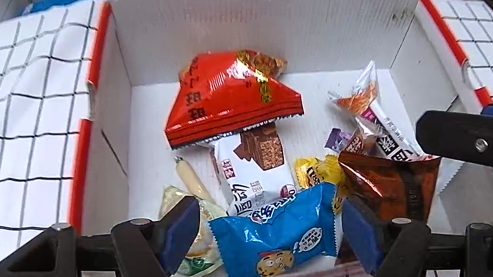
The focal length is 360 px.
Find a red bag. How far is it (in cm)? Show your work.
Pixel: (228, 92)
Opposite edges: (215, 53), (237, 131)
Size in the image = sqrt((237 - 215)^2 + (131 - 53)^2) = 81 px
Physical size: about 6.2 cm
Distance = focal length * physical size / size in the image = 360 * 6.2 / 81 = 27.6 cm
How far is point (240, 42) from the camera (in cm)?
30.9
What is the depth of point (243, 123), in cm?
26.8
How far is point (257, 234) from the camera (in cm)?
21.1
